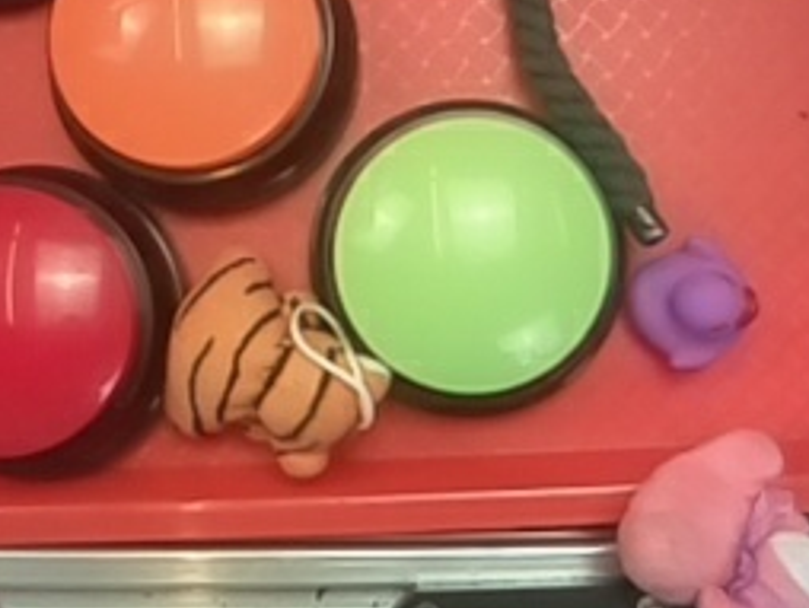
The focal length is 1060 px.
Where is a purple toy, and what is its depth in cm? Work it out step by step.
Position in the image: (692, 304)
Opposite edges: (646, 261), (732, 346)
Apparent span = √((732 - 646)² + (346 - 261)²) = 121 px
True span ≈ 3.3 cm
Distance from the camera = focal length · true span / apparent span = 1060 · 3.3 / 121 = 28.9 cm
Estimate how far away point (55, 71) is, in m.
0.27
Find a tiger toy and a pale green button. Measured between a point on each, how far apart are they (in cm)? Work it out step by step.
Tiger toy: at (269, 370), depth ≈ 27.5 cm
Pale green button: at (472, 249), depth ≈ 27.4 cm
Gap across the image ≈ 6.2 cm
Depth gap = 27.5 - 27.4 = 0.1 cm
Distance = √(gap across the image² + depth gap²) = √(6.2² + 0.1²) = 6.2 cm
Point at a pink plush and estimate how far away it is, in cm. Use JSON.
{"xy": [718, 530], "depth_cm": 27.0}
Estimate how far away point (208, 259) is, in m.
0.30
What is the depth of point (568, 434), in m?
0.30
